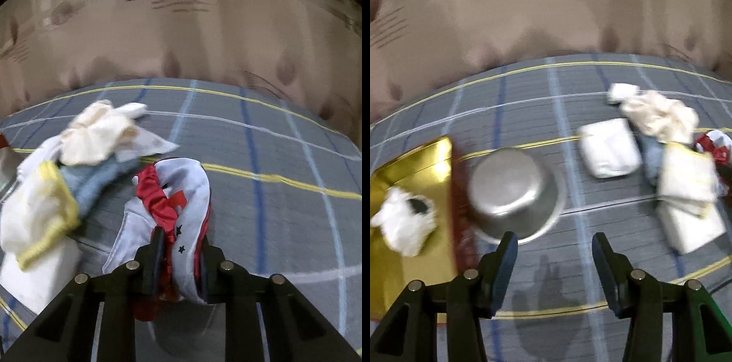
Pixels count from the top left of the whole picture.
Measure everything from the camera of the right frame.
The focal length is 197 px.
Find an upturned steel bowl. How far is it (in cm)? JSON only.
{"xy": [512, 192], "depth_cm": 19.8}
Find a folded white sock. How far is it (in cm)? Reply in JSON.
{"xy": [608, 147], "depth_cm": 23.5}
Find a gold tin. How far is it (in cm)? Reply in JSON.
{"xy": [407, 270], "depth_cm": 19.2}
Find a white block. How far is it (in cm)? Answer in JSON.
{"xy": [691, 225], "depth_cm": 17.3}
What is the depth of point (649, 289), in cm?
6.3
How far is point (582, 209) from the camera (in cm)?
22.5
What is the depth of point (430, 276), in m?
0.19
